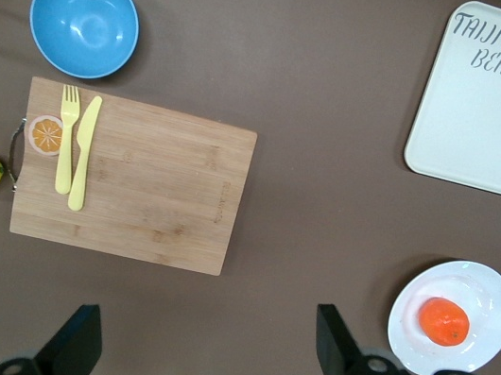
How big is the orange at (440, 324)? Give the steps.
True size ≈ 7.3 cm
Edges: (428, 337), (459, 306)
Size in the image = √((459 - 428)² + (337 - 306)²) = 44 px
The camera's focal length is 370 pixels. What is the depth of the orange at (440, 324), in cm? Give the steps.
Depth = focal length × true size / size in the image = 370 × 7.3 / 44 = 61.4 cm
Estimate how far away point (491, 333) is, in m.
0.649
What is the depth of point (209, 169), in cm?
55.5
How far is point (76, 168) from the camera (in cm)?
53.7
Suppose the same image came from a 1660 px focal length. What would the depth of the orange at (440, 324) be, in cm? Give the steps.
Depth = focal length × true size / size in the image = 1660 × 7.3 / 44 = 275.4 cm
